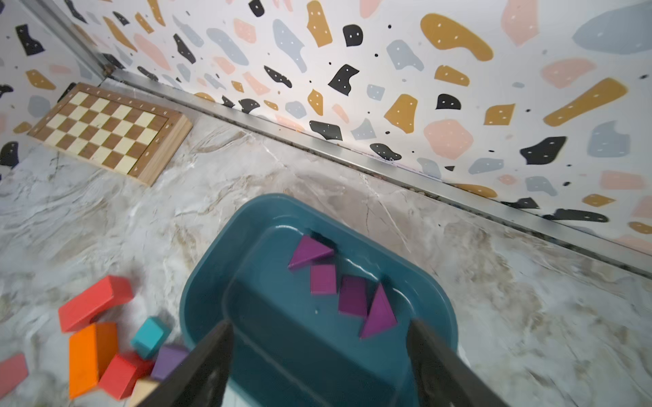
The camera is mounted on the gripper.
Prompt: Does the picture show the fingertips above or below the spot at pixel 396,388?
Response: above

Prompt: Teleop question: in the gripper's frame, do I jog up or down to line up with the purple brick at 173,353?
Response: down

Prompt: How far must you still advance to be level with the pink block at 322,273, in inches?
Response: 5.2 in

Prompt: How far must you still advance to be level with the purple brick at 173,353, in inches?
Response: 3.6 in

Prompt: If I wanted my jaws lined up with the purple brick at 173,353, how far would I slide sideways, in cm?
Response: 16.4 cm left

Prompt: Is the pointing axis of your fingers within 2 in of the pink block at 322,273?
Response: no

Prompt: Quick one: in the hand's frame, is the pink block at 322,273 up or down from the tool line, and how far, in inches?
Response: 3.7 in down

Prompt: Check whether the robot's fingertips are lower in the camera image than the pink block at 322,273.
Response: yes

